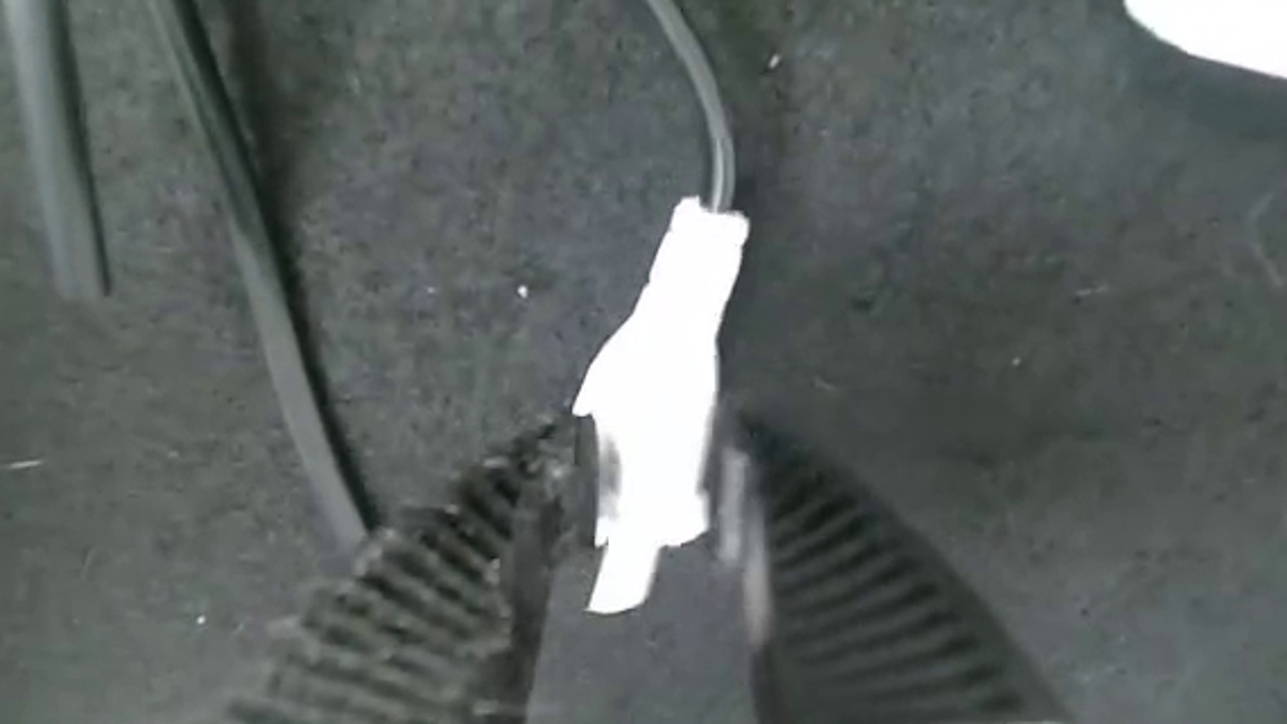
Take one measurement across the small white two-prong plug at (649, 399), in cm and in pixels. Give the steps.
Physical span ≈ 5.3 cm
Opposite edges: (620, 612), (676, 204)
Span in the image = √((676 − 620)² + (612 − 204)²) = 412 px
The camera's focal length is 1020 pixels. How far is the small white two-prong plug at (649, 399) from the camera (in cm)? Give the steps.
Depth = focal length × physical span / span in the image = 1020 × 5.3 / 412 = 13.1 cm
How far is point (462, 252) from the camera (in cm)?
12.8
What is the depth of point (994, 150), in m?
0.120
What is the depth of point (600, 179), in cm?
12.3
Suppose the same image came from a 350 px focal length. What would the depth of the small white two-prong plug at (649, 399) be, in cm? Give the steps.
Depth = focal length × physical span / span in the image = 350 × 5.3 / 412 = 4.5 cm
